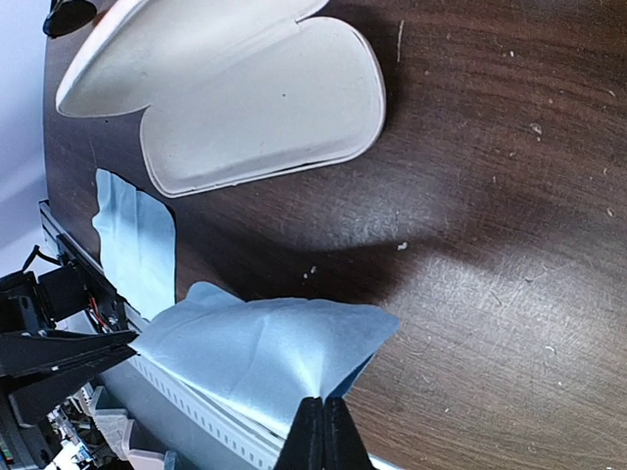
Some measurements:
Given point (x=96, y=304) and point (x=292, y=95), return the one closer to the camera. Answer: Pretty sure it's point (x=292, y=95).
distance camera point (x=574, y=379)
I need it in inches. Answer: About 4.5 in from the camera.
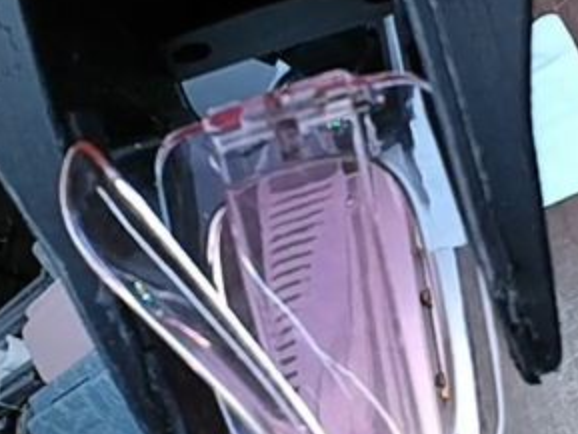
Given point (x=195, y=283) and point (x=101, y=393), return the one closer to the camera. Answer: Pretty sure it's point (x=195, y=283).
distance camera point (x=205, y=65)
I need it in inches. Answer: About 5.0 in from the camera.
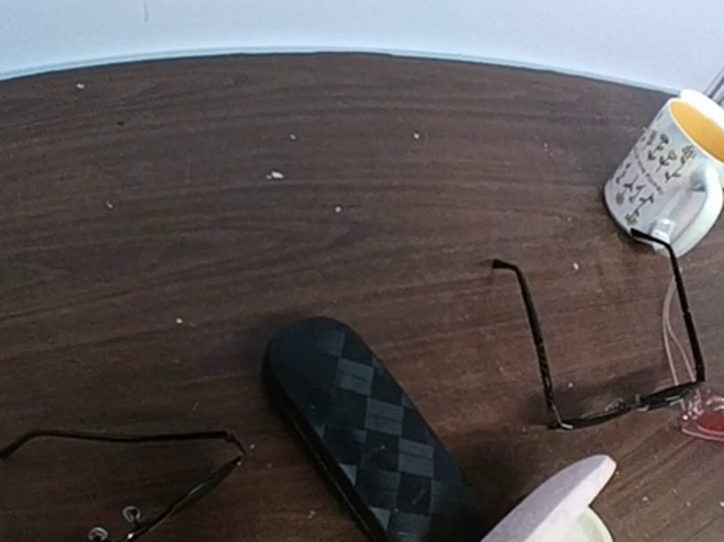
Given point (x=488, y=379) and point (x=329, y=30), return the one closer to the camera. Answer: Pretty sure it's point (x=488, y=379).
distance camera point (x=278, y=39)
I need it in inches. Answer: About 20.0 in from the camera.
